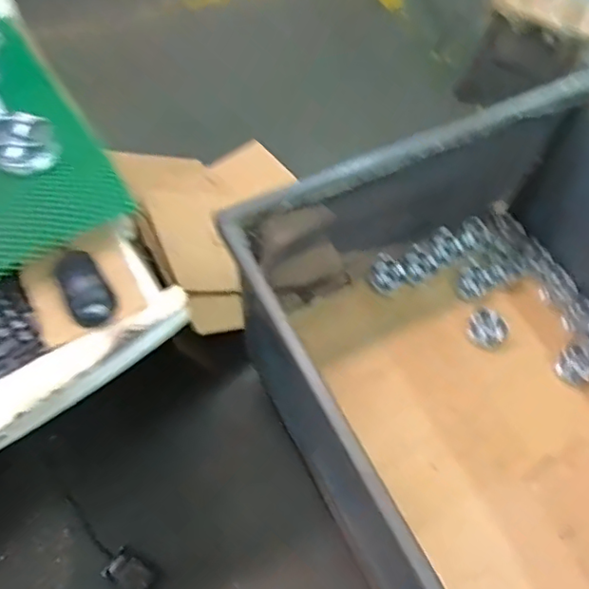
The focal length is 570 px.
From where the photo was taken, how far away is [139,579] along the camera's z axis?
117.8cm

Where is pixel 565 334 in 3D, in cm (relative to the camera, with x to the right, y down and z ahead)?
(59.1, 8.8, 122.3)

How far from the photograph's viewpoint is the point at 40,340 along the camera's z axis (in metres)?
0.73

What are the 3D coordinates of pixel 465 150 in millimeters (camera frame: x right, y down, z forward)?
(315, -264, 1042)

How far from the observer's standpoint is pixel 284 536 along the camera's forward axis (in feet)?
3.85

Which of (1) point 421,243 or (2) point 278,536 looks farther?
(1) point 421,243

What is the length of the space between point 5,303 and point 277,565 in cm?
75.8

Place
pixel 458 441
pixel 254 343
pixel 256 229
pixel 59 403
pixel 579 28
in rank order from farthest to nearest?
pixel 579 28 > pixel 254 343 > pixel 458 441 > pixel 256 229 > pixel 59 403

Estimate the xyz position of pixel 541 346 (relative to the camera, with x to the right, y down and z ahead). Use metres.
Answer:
(0.534, 0.112, 1.217)

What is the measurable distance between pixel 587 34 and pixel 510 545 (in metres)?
1.56

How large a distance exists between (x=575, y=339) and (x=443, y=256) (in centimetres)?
33.6

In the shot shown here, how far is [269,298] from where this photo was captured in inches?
31.81

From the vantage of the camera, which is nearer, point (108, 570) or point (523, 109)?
point (523, 109)

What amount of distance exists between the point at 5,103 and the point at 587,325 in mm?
1203

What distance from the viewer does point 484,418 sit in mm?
1152

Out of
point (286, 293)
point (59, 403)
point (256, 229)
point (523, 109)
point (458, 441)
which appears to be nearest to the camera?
point (59, 403)

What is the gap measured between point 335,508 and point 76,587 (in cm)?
55.9

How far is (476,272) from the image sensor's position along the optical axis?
4.258 feet

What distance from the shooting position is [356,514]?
113.6cm

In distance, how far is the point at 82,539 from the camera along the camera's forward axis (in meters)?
1.23

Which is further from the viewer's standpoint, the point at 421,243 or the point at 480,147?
the point at 421,243

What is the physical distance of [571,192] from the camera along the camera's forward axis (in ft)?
3.95

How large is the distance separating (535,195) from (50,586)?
1.32m
